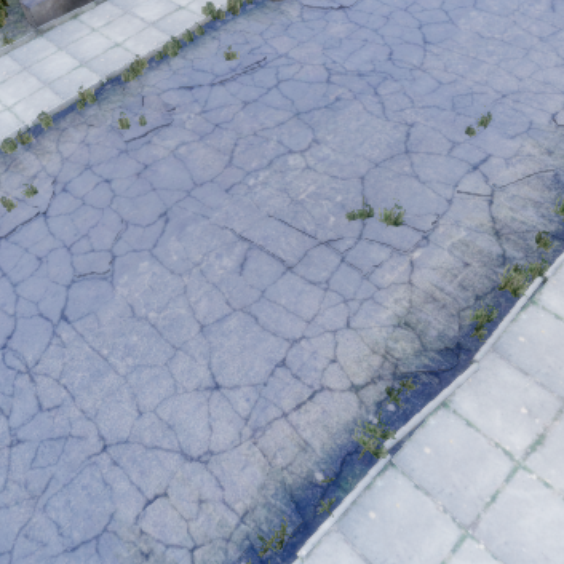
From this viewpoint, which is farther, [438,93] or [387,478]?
[438,93]

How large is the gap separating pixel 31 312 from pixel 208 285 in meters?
2.77

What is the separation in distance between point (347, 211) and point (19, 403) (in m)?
5.64

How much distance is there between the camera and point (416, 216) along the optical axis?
828 centimetres

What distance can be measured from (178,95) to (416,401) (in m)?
7.40

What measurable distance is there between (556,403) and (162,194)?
6.42 m

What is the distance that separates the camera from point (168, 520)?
5.97 metres

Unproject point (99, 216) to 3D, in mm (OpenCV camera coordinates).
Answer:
(-3179, -1150, 8461)

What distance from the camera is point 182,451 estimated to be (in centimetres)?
641

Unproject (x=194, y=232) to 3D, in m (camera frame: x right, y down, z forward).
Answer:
(-1.47, -0.83, 8.23)

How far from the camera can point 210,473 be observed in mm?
6273

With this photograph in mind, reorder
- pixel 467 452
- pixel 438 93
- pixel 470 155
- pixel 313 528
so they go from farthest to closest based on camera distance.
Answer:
pixel 438 93, pixel 470 155, pixel 467 452, pixel 313 528

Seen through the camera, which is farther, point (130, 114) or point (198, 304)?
point (130, 114)

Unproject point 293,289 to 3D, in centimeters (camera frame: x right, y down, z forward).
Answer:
(12, 9, 762)

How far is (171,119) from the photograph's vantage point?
9.73m

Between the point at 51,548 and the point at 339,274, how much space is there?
5.10 metres

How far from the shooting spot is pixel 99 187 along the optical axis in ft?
29.0

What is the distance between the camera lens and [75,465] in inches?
248

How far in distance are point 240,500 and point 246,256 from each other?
3.46m

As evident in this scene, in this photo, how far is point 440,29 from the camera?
1097 cm

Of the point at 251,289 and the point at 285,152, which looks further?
the point at 285,152

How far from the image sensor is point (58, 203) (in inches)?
340

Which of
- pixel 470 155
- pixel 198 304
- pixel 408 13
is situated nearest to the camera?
pixel 198 304
